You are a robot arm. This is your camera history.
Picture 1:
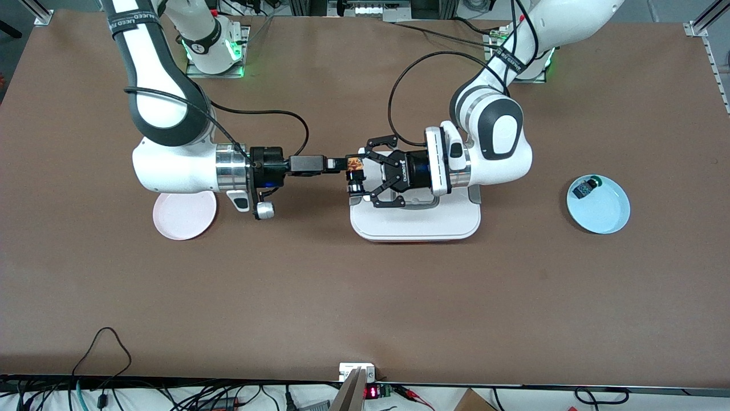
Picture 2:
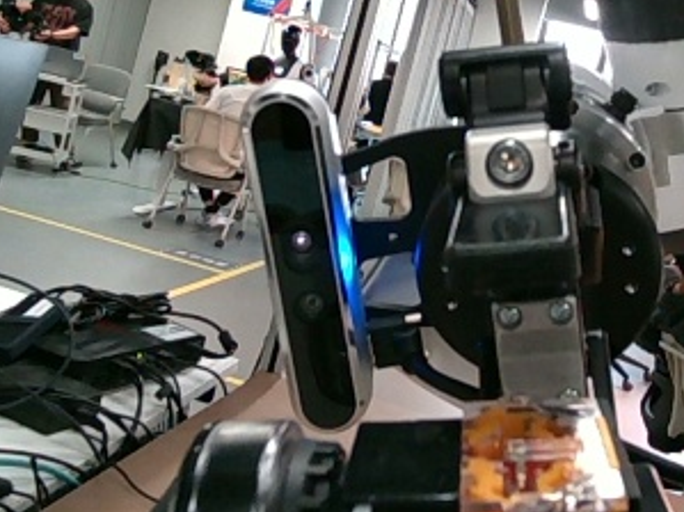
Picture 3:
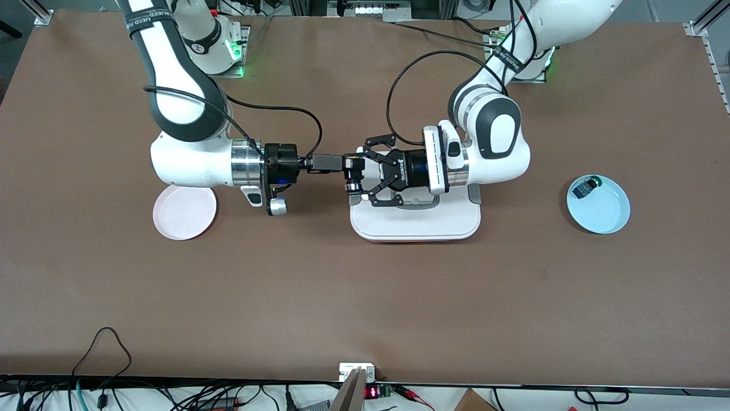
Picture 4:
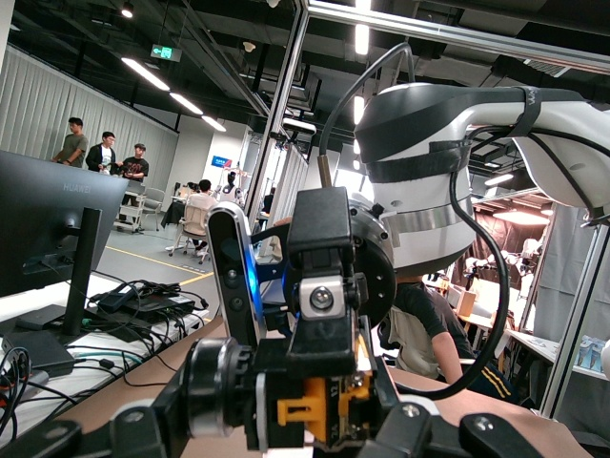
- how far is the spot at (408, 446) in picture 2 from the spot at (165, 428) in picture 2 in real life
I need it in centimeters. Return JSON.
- {"estimate_cm": 109.7}
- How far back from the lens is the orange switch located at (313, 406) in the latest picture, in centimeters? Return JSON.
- {"estimate_cm": 11.8}
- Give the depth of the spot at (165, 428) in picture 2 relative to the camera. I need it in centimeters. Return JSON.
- {"estimate_cm": 119.5}
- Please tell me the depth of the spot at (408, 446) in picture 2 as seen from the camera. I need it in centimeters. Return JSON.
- {"estimate_cm": 13.9}
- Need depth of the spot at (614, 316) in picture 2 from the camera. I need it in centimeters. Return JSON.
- {"estimate_cm": 23.6}
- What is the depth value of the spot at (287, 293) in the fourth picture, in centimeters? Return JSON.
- {"estimate_cm": 22.3}
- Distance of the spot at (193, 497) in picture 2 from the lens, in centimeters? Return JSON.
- {"estimate_cm": 13.1}
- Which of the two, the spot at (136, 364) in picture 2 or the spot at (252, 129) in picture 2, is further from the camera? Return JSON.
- {"estimate": "spot at (136, 364) in picture 2"}
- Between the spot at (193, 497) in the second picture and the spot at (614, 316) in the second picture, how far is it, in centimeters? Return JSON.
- {"estimate_cm": 14.2}
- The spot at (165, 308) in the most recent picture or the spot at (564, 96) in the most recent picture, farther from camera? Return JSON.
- {"estimate": "spot at (165, 308) in the most recent picture"}
